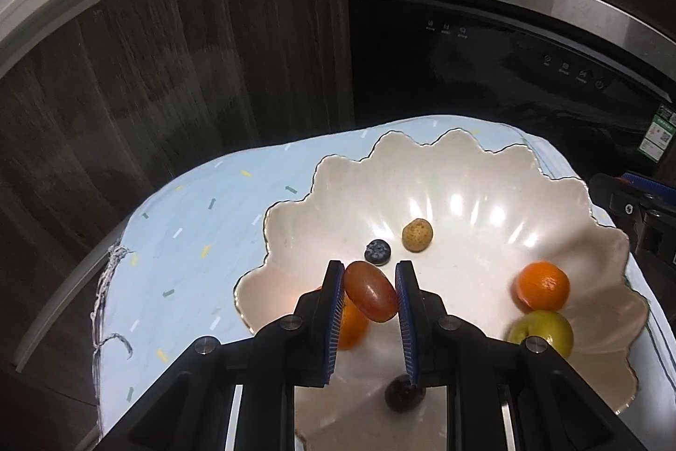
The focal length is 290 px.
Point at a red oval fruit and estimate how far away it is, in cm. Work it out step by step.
Location: (369, 288)
Edge pixels: (347, 265), (393, 316)
Size in the image = √((393 - 347)² + (316 - 265)²) = 69 px
True size ≈ 2.8 cm
Depth = focal length × true size / size in the image = 290 × 2.8 / 69 = 11.8 cm
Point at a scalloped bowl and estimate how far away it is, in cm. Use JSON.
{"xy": [496, 214], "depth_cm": 24.3}
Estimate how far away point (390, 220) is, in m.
0.251
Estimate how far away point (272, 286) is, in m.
0.176
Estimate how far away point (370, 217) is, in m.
0.246
